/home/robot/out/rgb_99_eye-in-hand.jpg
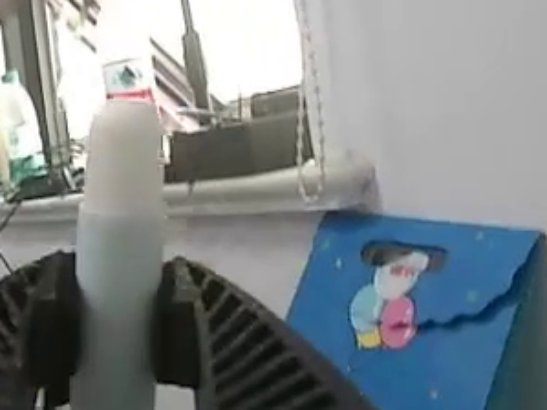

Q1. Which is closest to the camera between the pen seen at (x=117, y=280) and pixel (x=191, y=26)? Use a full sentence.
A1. When the pen seen at (x=117, y=280) and pixel (x=191, y=26) are compared by distance to the camera, the closer is the pen seen at (x=117, y=280).

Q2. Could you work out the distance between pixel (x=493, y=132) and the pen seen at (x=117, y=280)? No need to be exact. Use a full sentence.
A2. The pen seen at (x=117, y=280) lies at a distance from pixel (x=493, y=132) of about 462 mm.

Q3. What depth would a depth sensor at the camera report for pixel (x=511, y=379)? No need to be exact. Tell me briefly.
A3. The distance between the lens and pixel (x=511, y=379) is 517 mm.

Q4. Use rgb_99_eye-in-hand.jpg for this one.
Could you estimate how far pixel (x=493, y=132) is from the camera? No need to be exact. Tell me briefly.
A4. The camera sees pixel (x=493, y=132) at a depth of 549 mm.

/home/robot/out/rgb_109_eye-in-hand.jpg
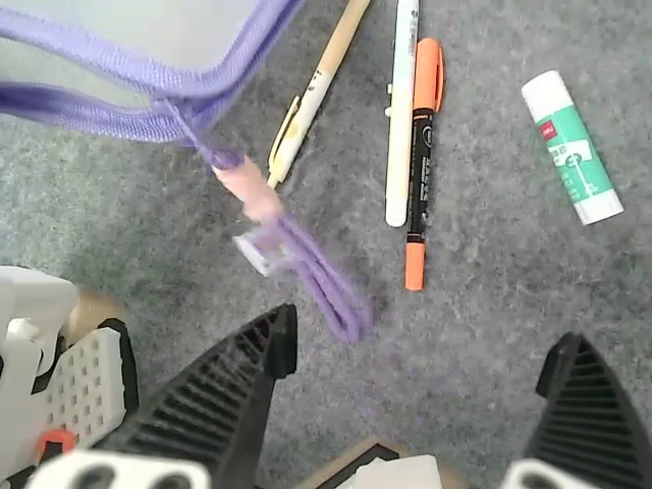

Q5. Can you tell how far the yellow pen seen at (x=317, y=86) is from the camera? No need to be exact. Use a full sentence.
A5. The yellow pen seen at (x=317, y=86) has a depth from the camera of 270 mm.

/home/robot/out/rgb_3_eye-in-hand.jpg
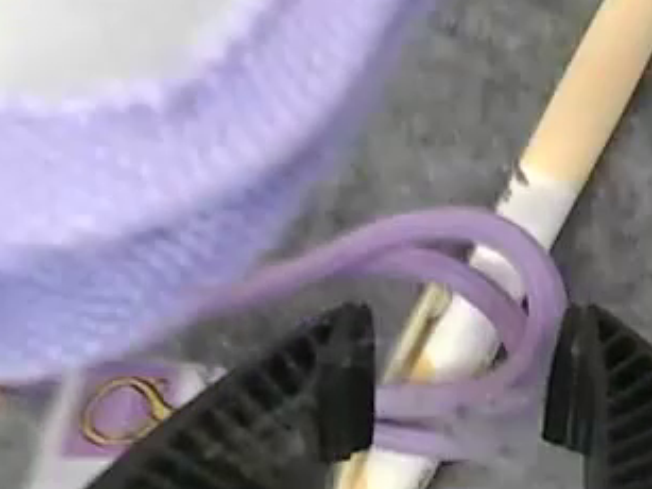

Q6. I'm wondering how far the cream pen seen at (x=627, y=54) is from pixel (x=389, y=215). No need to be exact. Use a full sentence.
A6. Pixel (x=389, y=215) and the cream pen seen at (x=627, y=54) sit about 49 mm from each other.

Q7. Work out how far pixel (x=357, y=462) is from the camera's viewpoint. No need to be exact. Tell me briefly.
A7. From the lens, pixel (x=357, y=462) is about 156 mm away.

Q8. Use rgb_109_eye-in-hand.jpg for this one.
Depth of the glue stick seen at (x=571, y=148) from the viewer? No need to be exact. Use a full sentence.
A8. The glue stick seen at (x=571, y=148) has a depth from the camera of 238 mm.

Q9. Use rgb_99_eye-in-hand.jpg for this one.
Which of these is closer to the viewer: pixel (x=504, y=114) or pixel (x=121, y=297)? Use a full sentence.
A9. Of pixel (x=121, y=297) and pixel (x=504, y=114), the one nearer the lens is pixel (x=121, y=297).

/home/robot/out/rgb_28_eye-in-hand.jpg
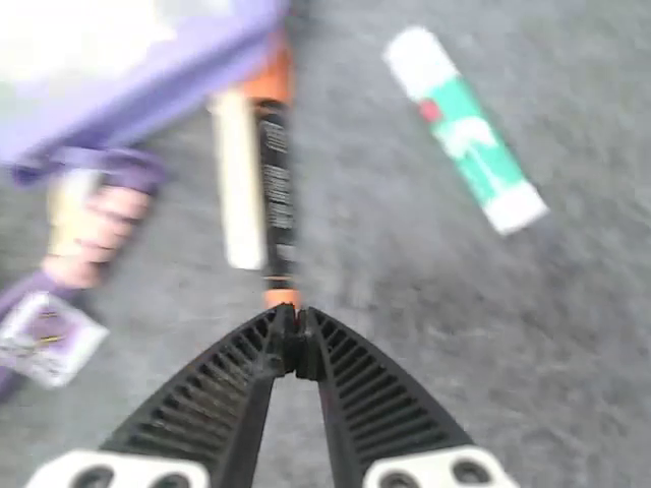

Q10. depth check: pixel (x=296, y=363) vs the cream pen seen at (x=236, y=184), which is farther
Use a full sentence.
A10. Comparing how far pixel (x=296, y=363) and the cream pen seen at (x=236, y=184) are from the camera, the farther is the cream pen seen at (x=236, y=184).

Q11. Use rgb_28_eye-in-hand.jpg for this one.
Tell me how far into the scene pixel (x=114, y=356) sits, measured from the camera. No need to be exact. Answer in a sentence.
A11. The distance from the camera to pixel (x=114, y=356) comes out to 183 mm.

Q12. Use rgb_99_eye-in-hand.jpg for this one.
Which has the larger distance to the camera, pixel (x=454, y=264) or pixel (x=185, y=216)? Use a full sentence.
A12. Between pixel (x=185, y=216) and pixel (x=454, y=264), the one that lies farther from the camera is pixel (x=185, y=216).

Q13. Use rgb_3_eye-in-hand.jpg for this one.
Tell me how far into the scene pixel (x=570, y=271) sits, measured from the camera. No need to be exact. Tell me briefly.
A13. The camera is separated from pixel (x=570, y=271) by 154 mm.

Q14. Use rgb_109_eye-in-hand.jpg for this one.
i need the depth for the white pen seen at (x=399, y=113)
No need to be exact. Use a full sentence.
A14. The z-distance from the camera to the white pen seen at (x=399, y=113) is 259 mm.

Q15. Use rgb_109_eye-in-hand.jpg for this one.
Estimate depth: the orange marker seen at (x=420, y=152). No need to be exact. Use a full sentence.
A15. The camera is separated from the orange marker seen at (x=420, y=152) by 256 mm.

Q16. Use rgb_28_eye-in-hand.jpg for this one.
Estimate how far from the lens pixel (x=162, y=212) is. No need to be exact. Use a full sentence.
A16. By my estimate, pixel (x=162, y=212) is 192 mm from the camera.

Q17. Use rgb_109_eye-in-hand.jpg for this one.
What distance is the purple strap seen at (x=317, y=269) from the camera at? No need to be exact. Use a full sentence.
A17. Measured from the camera, the purple strap seen at (x=317, y=269) is 266 mm away.

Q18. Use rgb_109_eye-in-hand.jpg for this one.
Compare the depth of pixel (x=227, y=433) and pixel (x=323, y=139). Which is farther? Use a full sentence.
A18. Seen from the camera, of pixel (x=227, y=433) and pixel (x=323, y=139) the further one is pixel (x=323, y=139).

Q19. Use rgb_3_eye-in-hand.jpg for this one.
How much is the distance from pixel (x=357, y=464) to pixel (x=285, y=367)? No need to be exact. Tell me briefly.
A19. The straight-line distance between pixel (x=357, y=464) and pixel (x=285, y=367) is 43 mm.

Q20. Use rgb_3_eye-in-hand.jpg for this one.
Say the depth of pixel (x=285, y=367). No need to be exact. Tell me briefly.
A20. Along the camera's viewing axis, pixel (x=285, y=367) is 118 mm out.

